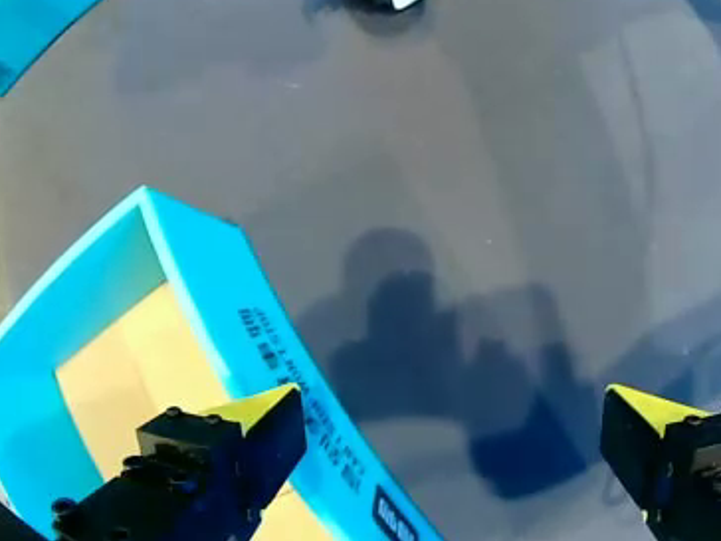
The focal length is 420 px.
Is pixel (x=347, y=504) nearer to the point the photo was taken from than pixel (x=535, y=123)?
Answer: Yes
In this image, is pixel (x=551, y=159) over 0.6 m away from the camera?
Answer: No
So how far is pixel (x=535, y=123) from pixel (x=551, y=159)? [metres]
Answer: About 0.036 m
